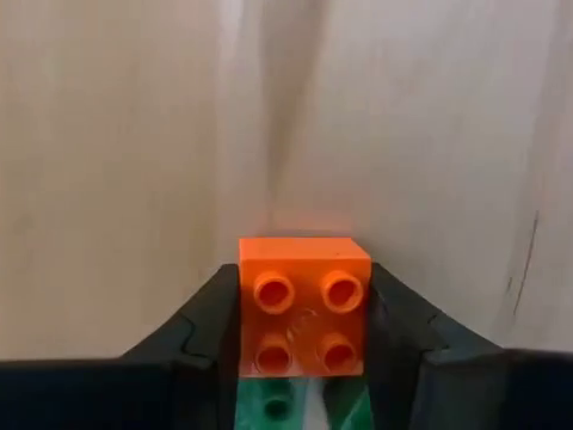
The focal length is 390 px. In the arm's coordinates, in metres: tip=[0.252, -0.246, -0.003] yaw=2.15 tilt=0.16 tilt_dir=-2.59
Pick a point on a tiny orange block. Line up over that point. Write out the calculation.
Tiny orange block: pixel (305, 274)
Going straight down, the gripper lands at: (293, 286)
Gap right in the picture ≈ 0.002 m
Gap up in the picture ≈ 0.008 m
Picture right, in the arm's axes = (cos(yaw), sin(yaw)) = (cos(2.15), sin(2.15)) = (-0.547, 0.837)
Picture up, in the arm's axes = (-sin(yaw), cos(yaw)) = (-0.837, -0.547)
Move = gap right · picture right + gap up · picture up = 0.002 · (-0.547, 0.837) + 0.008 · (-0.837, -0.547) = (-0.008, -0.003) m
Target = tip + move = (0.252, -0.246) + (-0.008, -0.003) = (0.244, -0.249) m
Length of the move = √((-0.008)² + (-0.003)²) = 0.009 m
Already lined up (within 0.02 m)? 0.009 < 0.02, so yes
